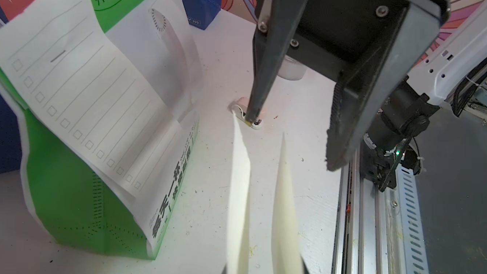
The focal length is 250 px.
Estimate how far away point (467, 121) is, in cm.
68.6
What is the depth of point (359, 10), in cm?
13.9
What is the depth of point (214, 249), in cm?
32.3
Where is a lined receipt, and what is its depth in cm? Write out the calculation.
Pixel: (82, 88)
Edge pixels: (29, 6), (147, 182)
Size in the image = √((147 - 29)² + (182 - 6)²) = 212 px
True size ≈ 13.7 cm
Depth = focal length · true size / size in the image = 250 · 13.7 / 212 = 16.2 cm
